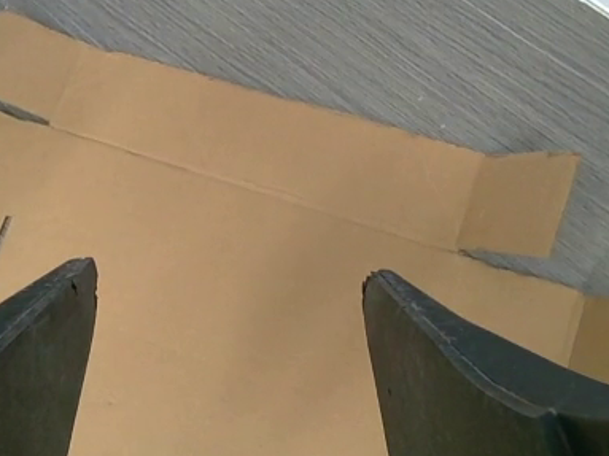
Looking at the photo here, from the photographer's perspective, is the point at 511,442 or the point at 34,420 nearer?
the point at 511,442

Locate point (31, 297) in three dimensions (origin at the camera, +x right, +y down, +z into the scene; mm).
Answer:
(-51, 13, 111)

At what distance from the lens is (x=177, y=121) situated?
36.8 cm

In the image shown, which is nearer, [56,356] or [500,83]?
[56,356]

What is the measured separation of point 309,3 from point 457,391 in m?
0.332

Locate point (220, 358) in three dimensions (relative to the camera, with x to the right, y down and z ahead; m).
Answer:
(-0.047, 0.072, 0.343)

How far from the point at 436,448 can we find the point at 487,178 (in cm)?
27.7

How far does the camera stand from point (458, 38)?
1.223 feet

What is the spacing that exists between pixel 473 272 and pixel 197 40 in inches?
8.35

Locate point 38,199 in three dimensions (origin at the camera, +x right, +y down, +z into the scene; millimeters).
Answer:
(-160, -17, 362)

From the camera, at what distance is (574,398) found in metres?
0.075

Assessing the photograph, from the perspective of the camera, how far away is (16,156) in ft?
1.204

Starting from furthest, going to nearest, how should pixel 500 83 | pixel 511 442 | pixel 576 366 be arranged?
pixel 500 83 > pixel 576 366 > pixel 511 442

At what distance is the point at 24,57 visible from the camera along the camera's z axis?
37.8 cm

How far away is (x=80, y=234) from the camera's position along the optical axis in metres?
0.357

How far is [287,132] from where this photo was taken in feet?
1.198

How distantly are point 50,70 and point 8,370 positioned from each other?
331mm

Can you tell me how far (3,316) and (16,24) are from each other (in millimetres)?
347

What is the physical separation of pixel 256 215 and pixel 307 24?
0.122m

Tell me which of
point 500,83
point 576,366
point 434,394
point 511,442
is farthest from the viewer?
point 500,83

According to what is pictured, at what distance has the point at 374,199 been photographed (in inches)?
14.04

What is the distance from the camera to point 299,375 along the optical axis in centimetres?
34.0

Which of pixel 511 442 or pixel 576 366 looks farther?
pixel 576 366
